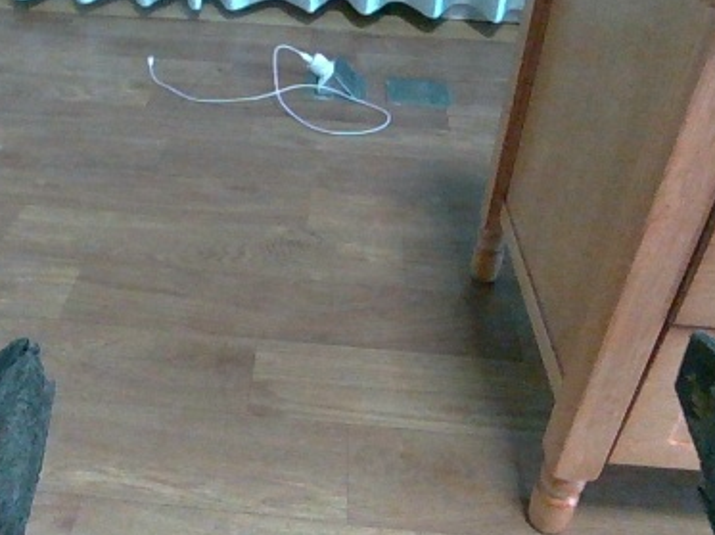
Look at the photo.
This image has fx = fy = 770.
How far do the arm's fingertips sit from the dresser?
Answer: It's 41.9 centimeters.
